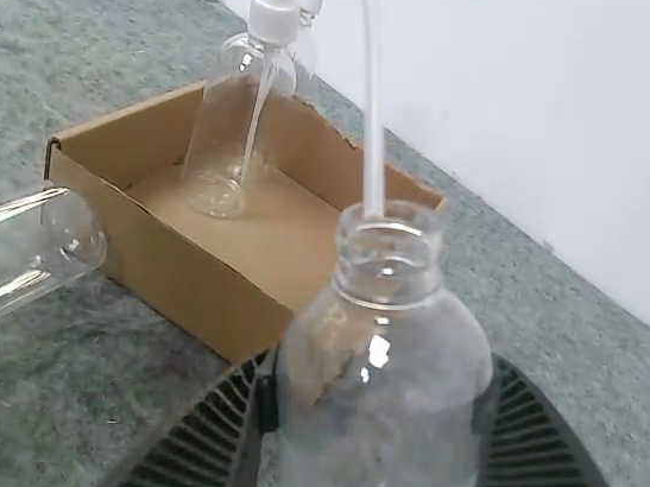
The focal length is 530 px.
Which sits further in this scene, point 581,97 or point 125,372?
point 581,97

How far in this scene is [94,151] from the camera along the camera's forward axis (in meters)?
0.26

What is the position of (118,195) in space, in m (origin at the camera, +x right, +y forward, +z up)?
(-0.084, 0.223, 0.020)

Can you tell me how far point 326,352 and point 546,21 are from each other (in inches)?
14.76

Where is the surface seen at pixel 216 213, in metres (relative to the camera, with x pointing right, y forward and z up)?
(-0.062, 0.312, 0.017)

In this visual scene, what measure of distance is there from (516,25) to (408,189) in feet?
0.57

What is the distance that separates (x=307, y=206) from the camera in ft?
1.16

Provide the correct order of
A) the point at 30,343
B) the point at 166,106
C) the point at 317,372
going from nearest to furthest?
the point at 317,372, the point at 30,343, the point at 166,106

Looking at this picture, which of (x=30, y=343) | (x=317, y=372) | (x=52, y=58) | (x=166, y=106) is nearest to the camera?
(x=317, y=372)

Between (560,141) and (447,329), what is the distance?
0.36m

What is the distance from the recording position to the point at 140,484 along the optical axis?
0.08 meters

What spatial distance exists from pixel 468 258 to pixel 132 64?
0.28 metres

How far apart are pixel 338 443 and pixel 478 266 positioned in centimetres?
29.8

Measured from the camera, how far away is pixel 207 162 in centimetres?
30.6

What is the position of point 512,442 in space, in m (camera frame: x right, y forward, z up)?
(0.034, 0.094, -0.036)

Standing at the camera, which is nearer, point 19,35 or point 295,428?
point 295,428

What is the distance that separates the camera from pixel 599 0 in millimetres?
368

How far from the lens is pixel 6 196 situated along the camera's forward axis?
261 millimetres

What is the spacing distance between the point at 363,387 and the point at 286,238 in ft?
0.74

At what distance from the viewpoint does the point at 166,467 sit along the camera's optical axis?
8.8 cm

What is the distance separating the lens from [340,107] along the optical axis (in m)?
0.48

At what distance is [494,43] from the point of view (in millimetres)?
416

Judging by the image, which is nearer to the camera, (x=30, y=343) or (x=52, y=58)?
(x=30, y=343)
